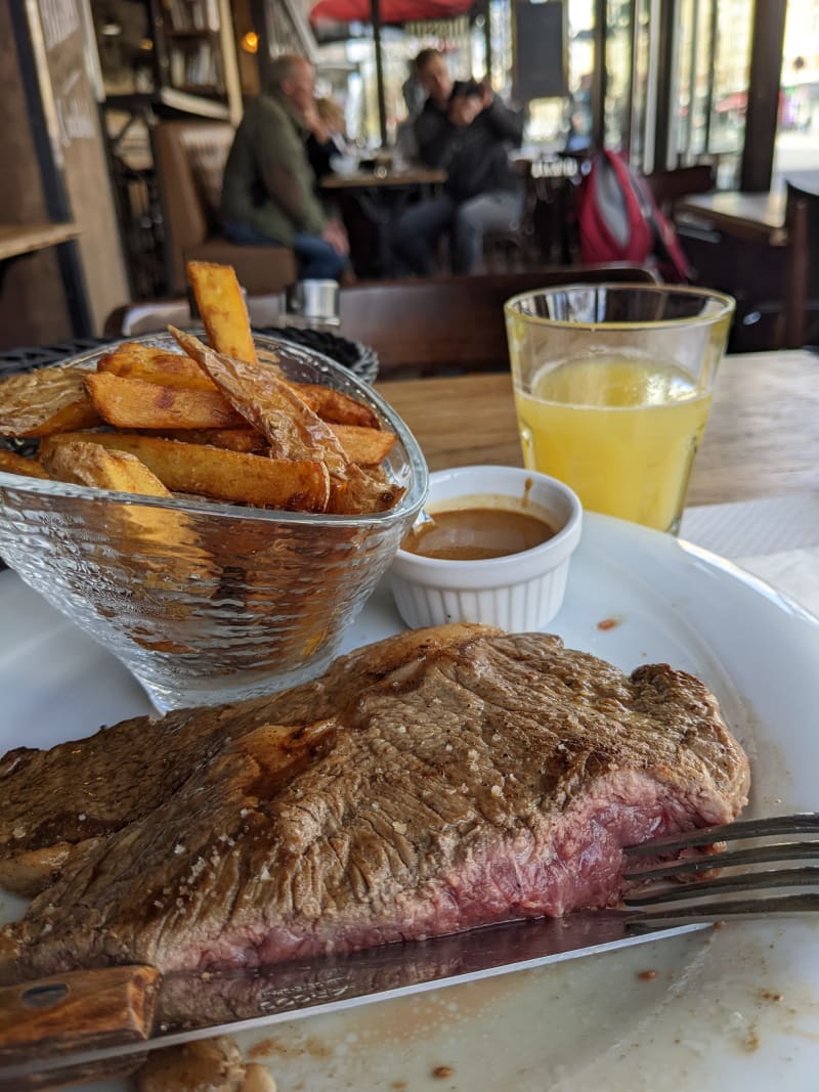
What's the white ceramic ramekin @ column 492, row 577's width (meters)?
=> 0.068
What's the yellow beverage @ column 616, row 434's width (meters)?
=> 0.072
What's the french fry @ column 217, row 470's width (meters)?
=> 0.014
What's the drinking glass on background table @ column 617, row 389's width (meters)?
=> 0.089
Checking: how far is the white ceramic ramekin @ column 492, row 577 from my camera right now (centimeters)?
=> 34.4
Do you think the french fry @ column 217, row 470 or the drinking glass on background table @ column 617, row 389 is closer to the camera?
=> french fry
